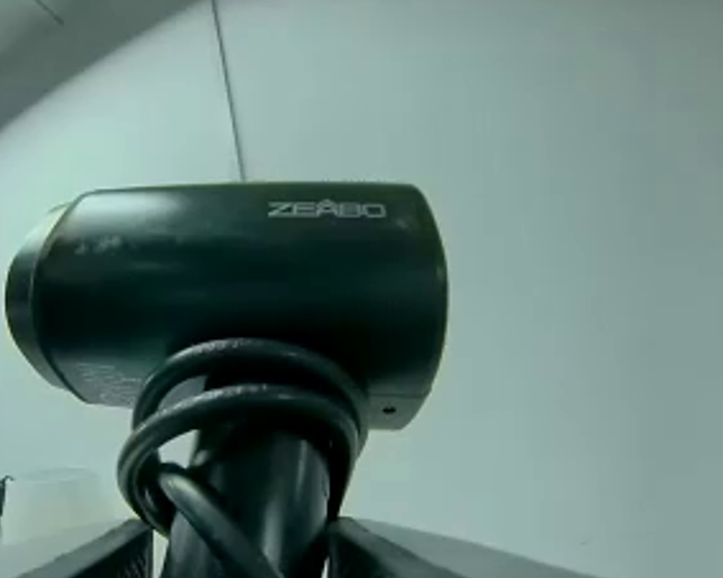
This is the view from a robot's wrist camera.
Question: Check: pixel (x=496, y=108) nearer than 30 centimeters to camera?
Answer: no

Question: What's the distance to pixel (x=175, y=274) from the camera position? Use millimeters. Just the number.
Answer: 95

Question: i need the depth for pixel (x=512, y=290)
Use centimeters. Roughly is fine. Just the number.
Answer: 56

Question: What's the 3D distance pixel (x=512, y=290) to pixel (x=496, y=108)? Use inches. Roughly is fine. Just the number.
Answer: 12

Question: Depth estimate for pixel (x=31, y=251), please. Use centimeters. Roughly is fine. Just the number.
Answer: 9

